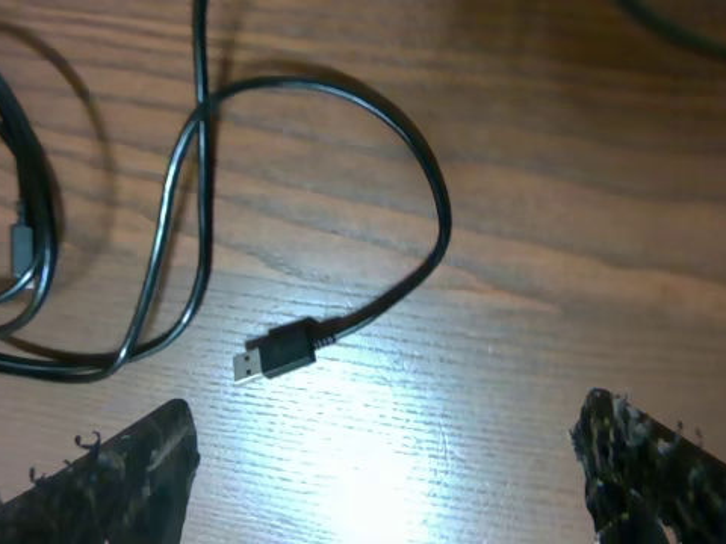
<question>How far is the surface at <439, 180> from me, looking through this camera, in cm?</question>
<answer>17.9 centimeters.</answer>
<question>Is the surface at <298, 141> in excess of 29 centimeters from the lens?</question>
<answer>No.</answer>
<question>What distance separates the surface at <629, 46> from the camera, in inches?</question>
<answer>6.4 inches.</answer>
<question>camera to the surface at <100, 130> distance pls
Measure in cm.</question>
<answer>19.6 centimeters.</answer>
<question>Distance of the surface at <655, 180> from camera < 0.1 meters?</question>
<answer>No.</answer>
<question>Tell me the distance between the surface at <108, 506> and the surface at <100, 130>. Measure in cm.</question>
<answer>16.6 centimeters.</answer>
